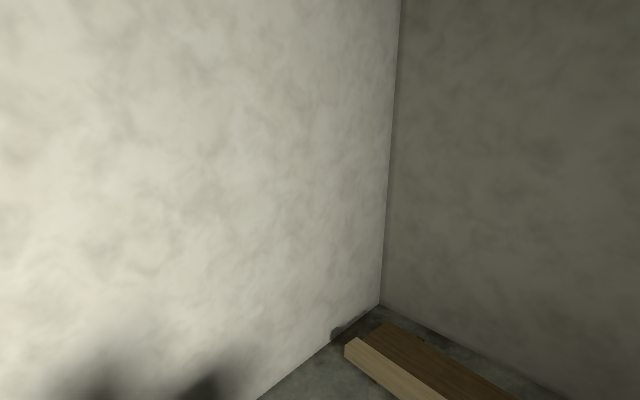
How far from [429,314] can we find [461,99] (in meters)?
1.577

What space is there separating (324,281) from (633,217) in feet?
5.553

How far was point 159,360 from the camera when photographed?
5.324 feet

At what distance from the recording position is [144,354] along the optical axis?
5.119 feet

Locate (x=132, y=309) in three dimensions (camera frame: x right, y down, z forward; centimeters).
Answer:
(-76.0, 44.4, 147.1)

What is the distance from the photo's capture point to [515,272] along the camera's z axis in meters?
2.223

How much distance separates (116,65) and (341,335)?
7.392 feet

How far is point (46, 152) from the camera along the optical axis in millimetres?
1136

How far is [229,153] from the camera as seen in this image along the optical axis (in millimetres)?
1628

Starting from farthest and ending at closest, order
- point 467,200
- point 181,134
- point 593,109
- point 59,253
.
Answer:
point 467,200
point 593,109
point 181,134
point 59,253

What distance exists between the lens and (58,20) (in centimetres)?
107.9

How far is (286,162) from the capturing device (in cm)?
189.7

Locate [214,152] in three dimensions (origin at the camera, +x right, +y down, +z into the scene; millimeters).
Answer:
(-457, -206, 1571)

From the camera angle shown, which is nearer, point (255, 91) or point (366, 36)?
point (255, 91)

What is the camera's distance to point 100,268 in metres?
1.340

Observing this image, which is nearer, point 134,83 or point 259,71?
point 134,83

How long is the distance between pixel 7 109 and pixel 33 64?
0.150 metres

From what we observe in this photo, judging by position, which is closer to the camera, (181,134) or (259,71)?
(181,134)

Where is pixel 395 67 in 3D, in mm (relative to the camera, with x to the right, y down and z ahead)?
(502, -882, 2413)

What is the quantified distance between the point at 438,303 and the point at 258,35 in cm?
215.7

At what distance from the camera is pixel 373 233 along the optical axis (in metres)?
2.728

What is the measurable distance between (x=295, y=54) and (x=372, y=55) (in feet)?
2.107

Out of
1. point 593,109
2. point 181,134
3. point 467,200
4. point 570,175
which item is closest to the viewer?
point 181,134
